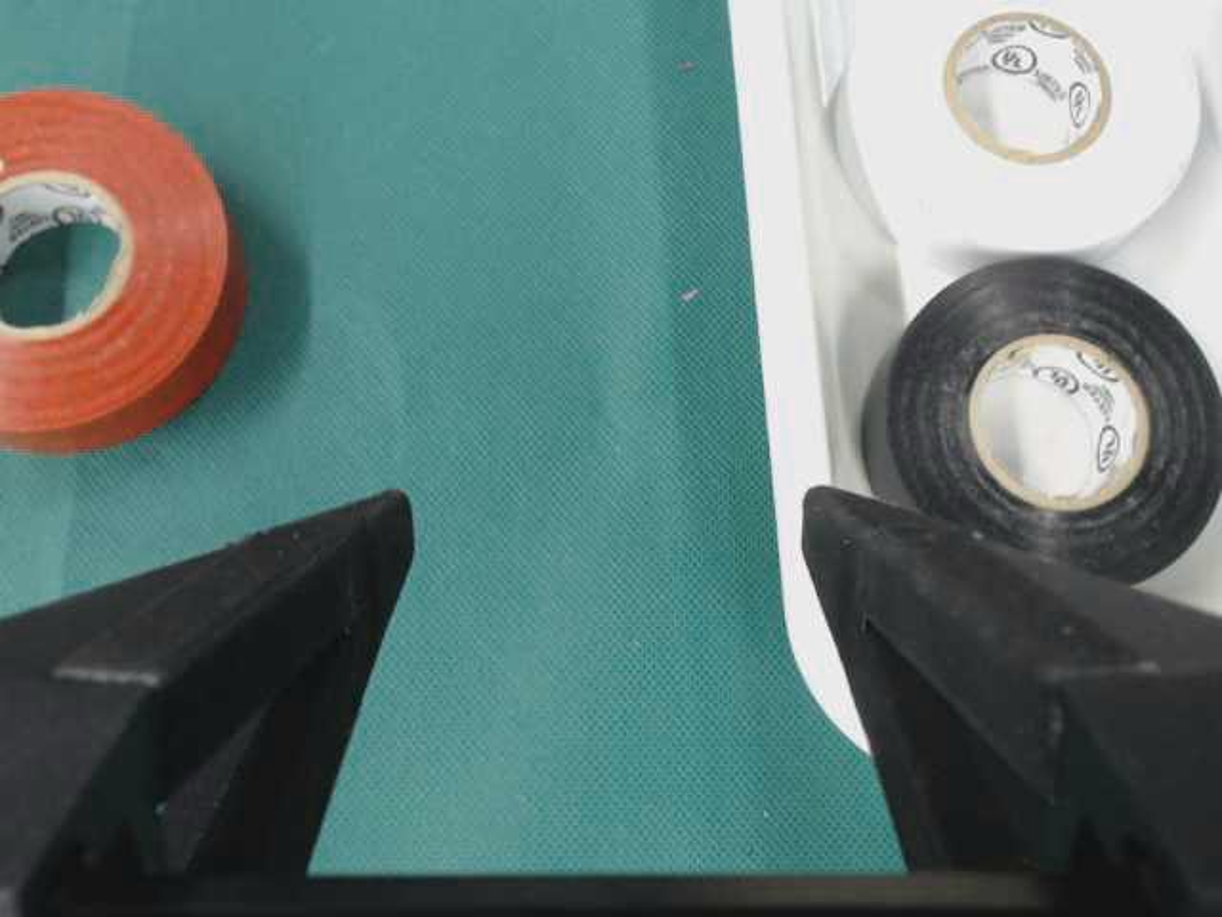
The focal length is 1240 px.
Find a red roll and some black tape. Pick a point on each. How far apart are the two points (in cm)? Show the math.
Red roll: pixel (104, 377), depth ≈ 24.2 cm
Black tape: pixel (923, 459), depth ≈ 24.6 cm
Offset in the image plane ≈ 16.2 cm
Depth offset = 24.6 - 24.2 = 0.4 cm
Total distance = √(offset in the image plane² + depth offset²) = √(16.2² + 0.4²) = 16.2 cm
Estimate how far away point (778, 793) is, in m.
0.249
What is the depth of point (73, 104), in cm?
25.4
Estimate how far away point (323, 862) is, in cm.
24.1
